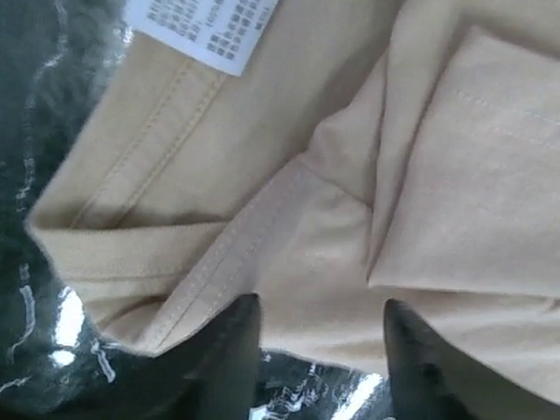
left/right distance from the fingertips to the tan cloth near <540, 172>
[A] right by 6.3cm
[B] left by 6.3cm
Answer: [A] right by 6.3cm
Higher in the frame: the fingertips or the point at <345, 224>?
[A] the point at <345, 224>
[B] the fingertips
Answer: [A] the point at <345, 224>
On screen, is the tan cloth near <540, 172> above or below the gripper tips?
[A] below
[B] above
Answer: [B] above
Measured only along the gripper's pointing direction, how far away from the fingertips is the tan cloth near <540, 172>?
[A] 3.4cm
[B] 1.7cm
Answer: [A] 3.4cm
